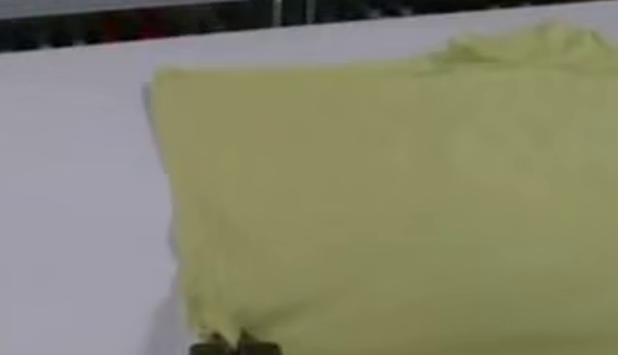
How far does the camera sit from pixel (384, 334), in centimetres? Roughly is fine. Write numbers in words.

Twenty-nine centimetres

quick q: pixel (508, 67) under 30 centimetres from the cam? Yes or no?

No

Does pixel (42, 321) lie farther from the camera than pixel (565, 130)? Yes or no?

No

